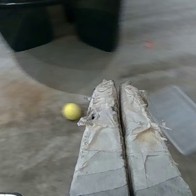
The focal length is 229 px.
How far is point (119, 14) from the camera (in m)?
0.98
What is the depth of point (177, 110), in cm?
90.6
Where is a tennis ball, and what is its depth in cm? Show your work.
Pixel: (71, 111)
Edges: (61, 111), (81, 111)
Apparent size = 81 - 61 = 20 px
True size ≈ 7.8 cm
Distance = focal length × true size / apparent size = 229 × 7.8 / 20 = 89.3 cm
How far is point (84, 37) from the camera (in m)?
1.20
